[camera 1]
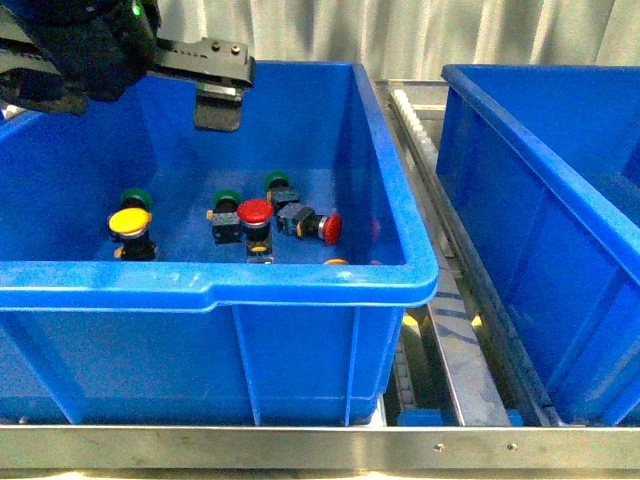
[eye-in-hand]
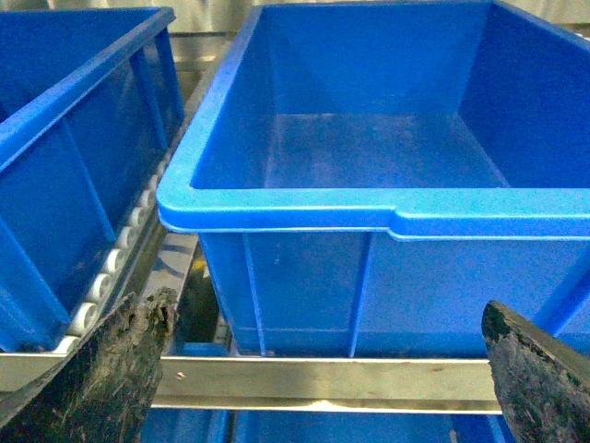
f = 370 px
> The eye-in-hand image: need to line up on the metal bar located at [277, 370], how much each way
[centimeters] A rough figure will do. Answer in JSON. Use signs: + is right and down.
{"right_cm": -2, "down_cm": 16}
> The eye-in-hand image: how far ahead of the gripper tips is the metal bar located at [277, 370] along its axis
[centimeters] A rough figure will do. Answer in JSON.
{"estimate_cm": 11}
